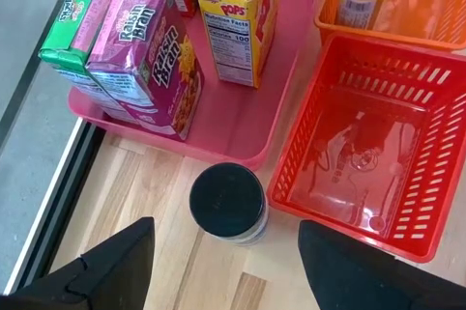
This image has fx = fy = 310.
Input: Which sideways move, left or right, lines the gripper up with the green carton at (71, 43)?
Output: left
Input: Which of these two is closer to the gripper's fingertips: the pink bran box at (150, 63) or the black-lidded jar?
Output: black-lidded jar
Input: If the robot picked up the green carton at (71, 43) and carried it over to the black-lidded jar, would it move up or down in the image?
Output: down
